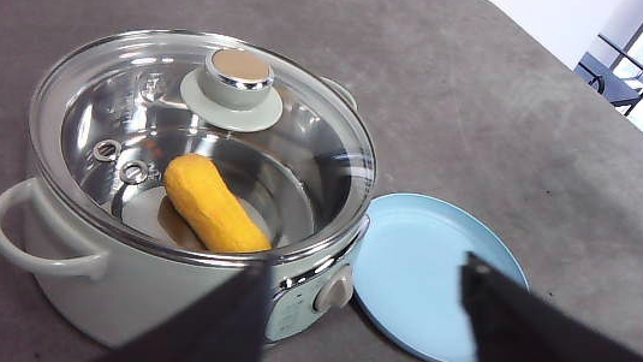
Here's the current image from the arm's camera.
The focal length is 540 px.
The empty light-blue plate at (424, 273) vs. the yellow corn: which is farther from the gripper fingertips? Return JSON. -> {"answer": "empty light-blue plate"}
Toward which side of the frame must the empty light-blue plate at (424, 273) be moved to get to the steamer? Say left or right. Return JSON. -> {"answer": "left"}
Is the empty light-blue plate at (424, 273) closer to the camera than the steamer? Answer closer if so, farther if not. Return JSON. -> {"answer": "farther"}
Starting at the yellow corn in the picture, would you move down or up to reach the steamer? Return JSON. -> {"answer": "down"}
